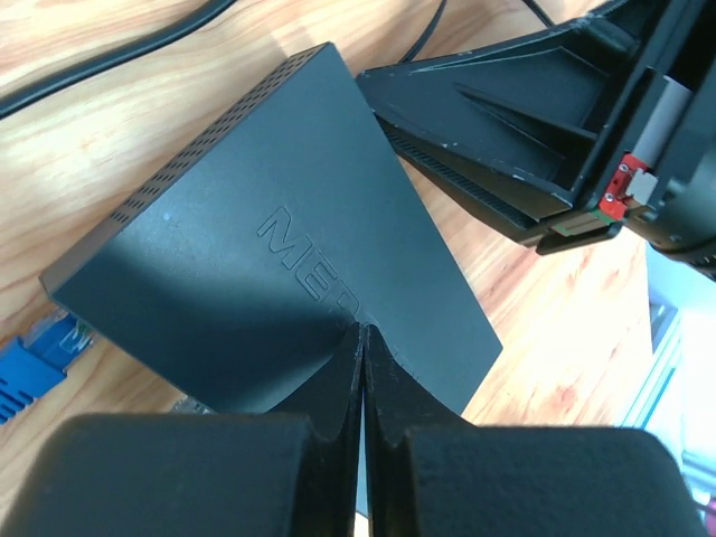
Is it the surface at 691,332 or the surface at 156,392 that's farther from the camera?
The surface at 691,332.
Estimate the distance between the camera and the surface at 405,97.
14.4cm.
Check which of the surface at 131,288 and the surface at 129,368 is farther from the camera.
The surface at 129,368.
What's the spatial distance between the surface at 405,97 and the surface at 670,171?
About 8.2cm apart.
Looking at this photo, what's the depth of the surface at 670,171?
Approximately 12.2cm.
